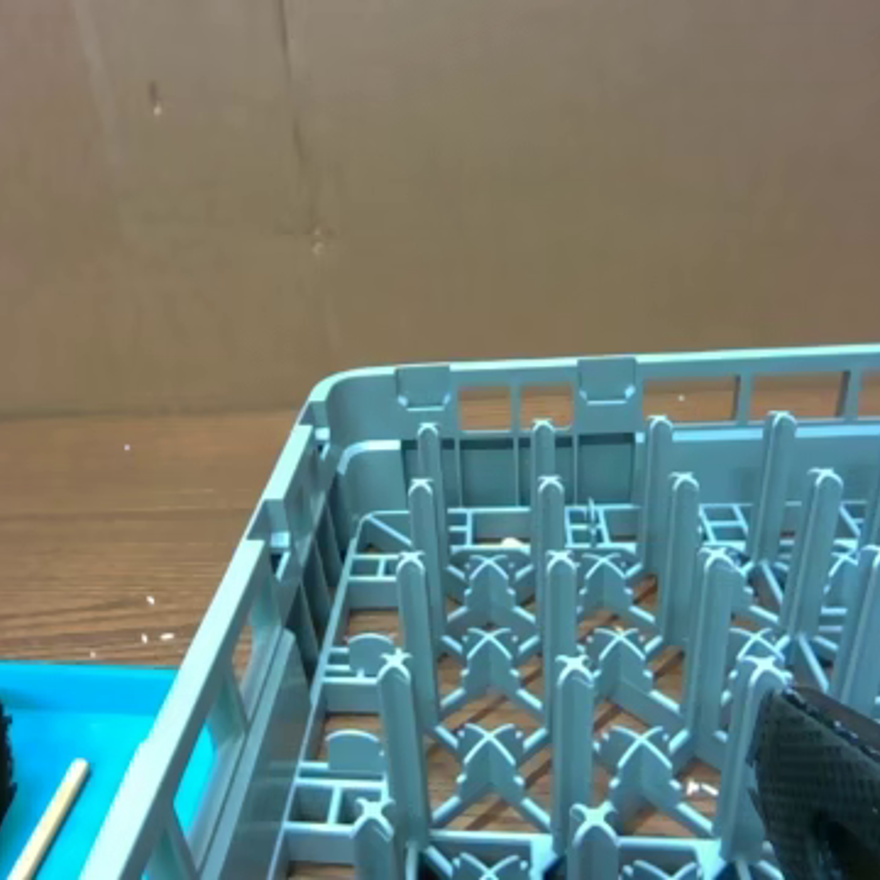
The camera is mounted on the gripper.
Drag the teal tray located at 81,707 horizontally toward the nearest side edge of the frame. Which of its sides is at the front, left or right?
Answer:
Left
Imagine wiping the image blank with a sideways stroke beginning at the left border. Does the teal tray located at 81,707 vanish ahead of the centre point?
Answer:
Yes
